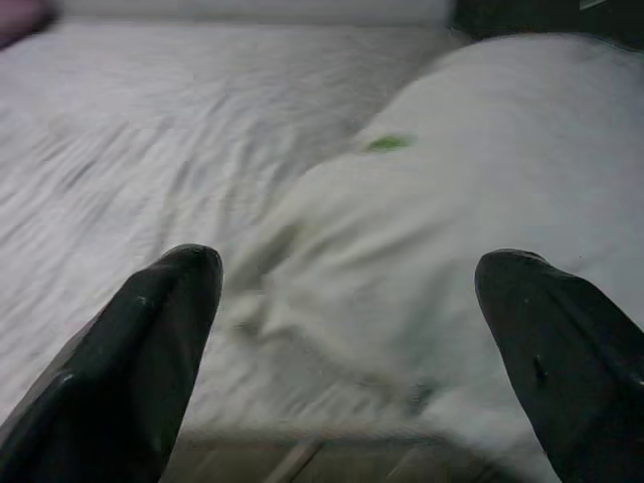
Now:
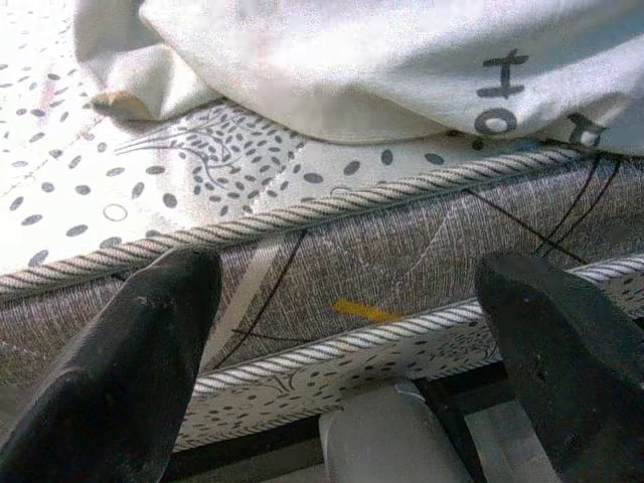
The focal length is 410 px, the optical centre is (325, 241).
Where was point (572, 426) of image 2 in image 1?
on the gripper
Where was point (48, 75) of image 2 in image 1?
hidden
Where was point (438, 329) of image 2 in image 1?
out of view
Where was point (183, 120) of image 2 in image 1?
[271, 344]
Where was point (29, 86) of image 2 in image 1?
hidden
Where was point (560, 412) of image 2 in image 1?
on the gripper
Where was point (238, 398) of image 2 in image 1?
out of view
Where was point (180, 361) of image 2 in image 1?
on the gripper
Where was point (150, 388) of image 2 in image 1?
on the gripper
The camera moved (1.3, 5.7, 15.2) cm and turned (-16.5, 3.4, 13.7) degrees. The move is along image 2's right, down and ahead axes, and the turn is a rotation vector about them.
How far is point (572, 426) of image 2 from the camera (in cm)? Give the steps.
In image 1: it moves with the camera, so can't triangulate
Estimated depth ~ 6.6 cm
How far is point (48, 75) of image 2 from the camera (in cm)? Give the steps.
In image 1: hidden, so can't triangulate
Estimated depth ~ 23.4 cm
